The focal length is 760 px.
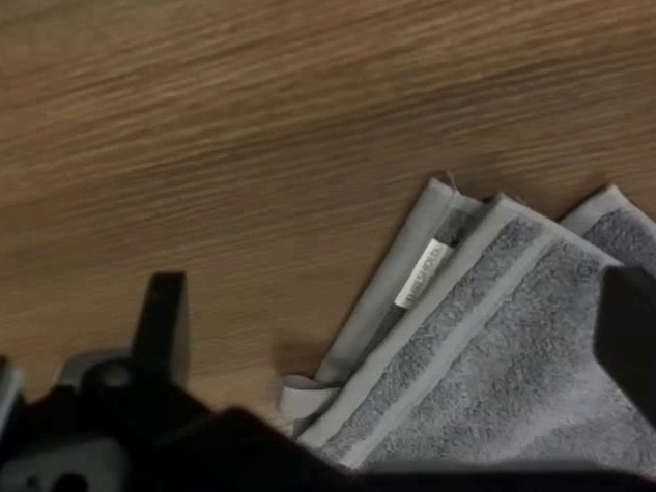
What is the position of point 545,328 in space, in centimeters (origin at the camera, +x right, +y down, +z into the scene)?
(11.6, 4.4, 42.1)

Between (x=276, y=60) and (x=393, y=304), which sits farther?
(x=393, y=304)

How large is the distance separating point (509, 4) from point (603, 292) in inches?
9.08

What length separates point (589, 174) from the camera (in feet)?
1.298

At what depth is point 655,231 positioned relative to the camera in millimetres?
403

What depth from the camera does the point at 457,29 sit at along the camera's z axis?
362 millimetres

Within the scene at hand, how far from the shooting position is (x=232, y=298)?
412 millimetres

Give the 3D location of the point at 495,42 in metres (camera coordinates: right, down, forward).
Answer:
(0.079, -0.097, 0.366)

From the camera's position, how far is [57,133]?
0.370 metres

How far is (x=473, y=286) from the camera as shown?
1.336 feet

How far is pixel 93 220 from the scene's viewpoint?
0.389 meters

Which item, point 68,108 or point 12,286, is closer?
point 68,108

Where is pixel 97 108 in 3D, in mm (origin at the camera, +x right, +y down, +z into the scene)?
(-114, -68, 366)

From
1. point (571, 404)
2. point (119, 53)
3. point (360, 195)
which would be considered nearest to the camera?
point (119, 53)

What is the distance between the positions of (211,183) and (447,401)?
0.182 metres

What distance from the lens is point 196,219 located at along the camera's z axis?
15.48 inches

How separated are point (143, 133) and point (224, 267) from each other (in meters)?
0.084

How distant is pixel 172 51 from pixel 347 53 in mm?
84

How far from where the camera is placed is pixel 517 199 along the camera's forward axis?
0.396 meters

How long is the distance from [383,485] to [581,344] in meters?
0.362

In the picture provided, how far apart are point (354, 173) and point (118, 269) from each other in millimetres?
136

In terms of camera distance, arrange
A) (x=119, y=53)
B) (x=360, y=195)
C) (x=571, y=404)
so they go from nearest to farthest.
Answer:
1. (x=119, y=53)
2. (x=360, y=195)
3. (x=571, y=404)

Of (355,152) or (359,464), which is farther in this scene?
(359,464)
